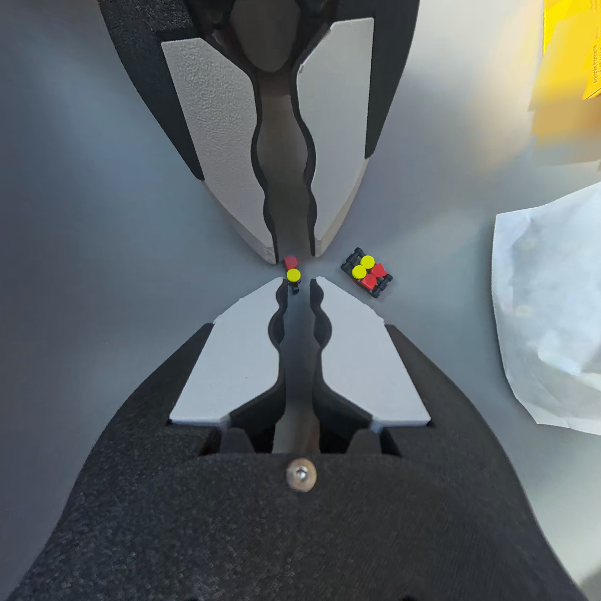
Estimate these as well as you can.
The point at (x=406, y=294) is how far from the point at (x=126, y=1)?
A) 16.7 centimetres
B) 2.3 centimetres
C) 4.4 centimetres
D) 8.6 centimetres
A)
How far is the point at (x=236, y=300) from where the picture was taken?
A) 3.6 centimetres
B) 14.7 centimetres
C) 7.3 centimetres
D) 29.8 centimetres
B)
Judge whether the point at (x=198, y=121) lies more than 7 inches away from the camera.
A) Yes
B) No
B)
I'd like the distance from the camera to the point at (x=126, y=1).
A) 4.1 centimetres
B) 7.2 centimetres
B)
